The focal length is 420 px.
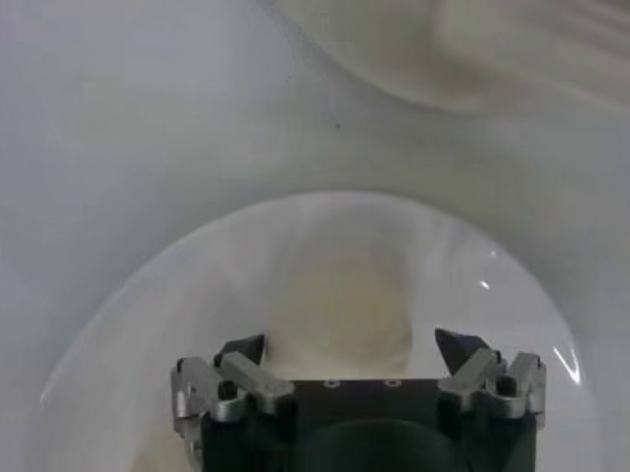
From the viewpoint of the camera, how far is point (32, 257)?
0.218 m

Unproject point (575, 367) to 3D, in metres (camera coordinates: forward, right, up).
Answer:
(0.240, 0.154, -0.077)

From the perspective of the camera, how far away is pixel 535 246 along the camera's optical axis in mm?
266

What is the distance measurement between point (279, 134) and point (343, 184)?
46 mm

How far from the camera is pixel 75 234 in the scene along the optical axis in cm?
22.2

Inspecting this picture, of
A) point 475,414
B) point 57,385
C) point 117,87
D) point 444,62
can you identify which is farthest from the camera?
point 444,62

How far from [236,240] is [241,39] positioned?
115 millimetres

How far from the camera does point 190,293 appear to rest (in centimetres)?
21.8

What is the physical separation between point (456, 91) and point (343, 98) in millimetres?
72

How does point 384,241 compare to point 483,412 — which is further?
point 384,241

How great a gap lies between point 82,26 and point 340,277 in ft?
0.625

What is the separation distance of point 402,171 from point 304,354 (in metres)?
0.122

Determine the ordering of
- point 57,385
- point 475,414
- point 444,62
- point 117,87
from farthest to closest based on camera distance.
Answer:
point 444,62
point 117,87
point 57,385
point 475,414

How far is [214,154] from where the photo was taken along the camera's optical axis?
0.235 m

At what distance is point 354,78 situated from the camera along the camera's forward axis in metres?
0.250

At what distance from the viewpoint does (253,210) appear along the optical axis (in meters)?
0.211

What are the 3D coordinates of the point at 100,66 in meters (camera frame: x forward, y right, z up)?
(0.227, -0.113, 0.089)

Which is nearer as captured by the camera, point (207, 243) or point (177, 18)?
point (207, 243)

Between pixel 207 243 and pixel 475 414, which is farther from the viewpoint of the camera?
pixel 207 243

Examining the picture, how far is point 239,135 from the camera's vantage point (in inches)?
9.36

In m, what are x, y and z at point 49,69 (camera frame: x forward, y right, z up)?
(0.223, -0.137, 0.085)

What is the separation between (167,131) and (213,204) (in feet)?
0.151

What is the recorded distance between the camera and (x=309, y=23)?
243 mm
